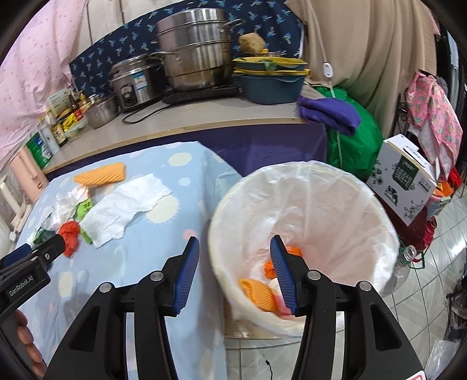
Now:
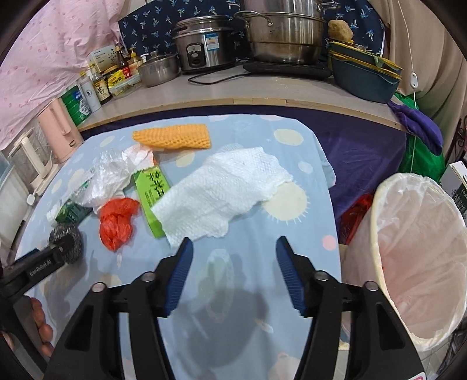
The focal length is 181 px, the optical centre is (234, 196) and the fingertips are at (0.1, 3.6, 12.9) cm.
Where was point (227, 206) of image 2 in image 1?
[120, 217]
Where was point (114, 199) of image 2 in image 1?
[66, 223]
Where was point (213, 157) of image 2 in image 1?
[119, 187]
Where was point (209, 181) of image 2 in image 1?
[109, 203]
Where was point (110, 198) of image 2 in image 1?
[64, 223]
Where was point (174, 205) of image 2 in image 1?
[91, 221]
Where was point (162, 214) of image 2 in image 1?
[86, 226]
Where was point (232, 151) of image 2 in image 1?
[133, 180]
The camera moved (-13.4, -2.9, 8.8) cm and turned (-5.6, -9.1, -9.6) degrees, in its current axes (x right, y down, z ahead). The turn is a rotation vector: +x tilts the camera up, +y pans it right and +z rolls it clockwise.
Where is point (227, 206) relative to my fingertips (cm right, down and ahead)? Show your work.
Match in image 1: (120, 217)
Lens distortion: too large to triangulate
Estimated depth ≈ 18.3 cm
Right of the camera = (x - centre x) × depth / focal length = (227 - 234) × 18.3 / 181 = -0.7 cm
Down from the camera = (y - centre y) × depth / focal length = (206 - 196) × 18.3 / 181 = 1.0 cm
Offset = (right, down, depth) - fingertips = (-0.7, 1.0, 18.3) - (0.1, 3.6, 12.9) = (-0.8, -2.6, 5.4) cm
Would the fingertips close on that exact spot? no
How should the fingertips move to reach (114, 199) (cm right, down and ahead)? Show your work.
Match in image 1: (66, 223)
Lens distortion: noticeable, but triangulation still works here
Without the rotation = (66, 223) rotated by (5.6, 9.1, 9.6) degrees = (113, 180)
Disparity in y = 180 - 199 = -19 px
Pixels from centre = 180 - 196 = -16 px
Depth = (focal length × move down - pixels from centre × move ahead) / disparity = (181 × (-2.9) - (-16) × 8.8) / (-19) = (-524.9 - (-140.8)) / (-19) = -384.1 / (-19) = 20.2 cm
Right of the camera ≈ -15.9 cm
Down from the camera ≈ 0.3 cm
Offset = (right, down, depth) - fingertips = (-15.9, 0.3, 20.2) - (0.1, 3.6, 12.9) = (-16.0, -3.3, 7.3) cm
Would the fingertips close on that exact spot? no
